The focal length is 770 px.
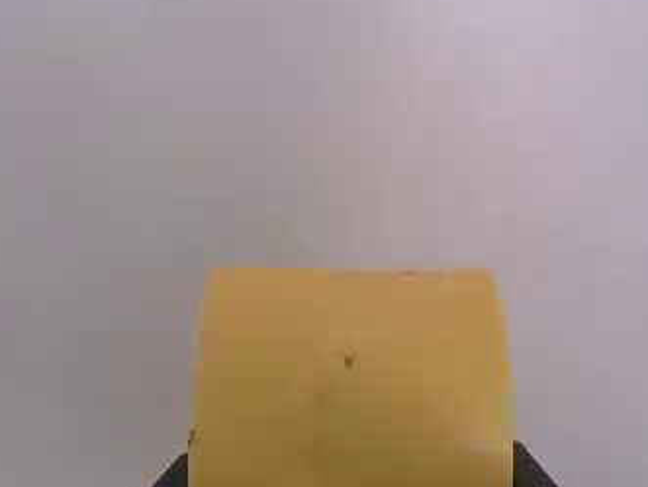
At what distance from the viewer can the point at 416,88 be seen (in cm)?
15.6

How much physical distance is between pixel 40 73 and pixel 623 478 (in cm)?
16.4

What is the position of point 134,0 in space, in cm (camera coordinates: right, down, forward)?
(-3.8, -4.8, 15.0)

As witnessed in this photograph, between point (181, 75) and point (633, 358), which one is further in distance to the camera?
point (633, 358)

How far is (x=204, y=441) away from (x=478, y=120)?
102 millimetres

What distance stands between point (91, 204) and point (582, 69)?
0.107m

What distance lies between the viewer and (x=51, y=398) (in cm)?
18.0

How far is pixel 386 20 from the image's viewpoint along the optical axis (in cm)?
15.1

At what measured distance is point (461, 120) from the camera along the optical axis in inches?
6.22

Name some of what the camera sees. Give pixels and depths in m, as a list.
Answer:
- yellow block [349, 392]: 0.078 m

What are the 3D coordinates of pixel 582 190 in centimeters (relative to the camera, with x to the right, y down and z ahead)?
(5.6, -1.1, 16.3)

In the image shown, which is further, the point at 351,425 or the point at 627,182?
the point at 627,182

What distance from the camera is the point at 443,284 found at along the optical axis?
86mm

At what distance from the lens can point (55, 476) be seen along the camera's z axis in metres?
0.187

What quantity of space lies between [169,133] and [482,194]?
6.7 cm

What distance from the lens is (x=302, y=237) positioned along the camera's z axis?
16.7cm

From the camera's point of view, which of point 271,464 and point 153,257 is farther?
point 153,257

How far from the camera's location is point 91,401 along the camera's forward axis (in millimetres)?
180
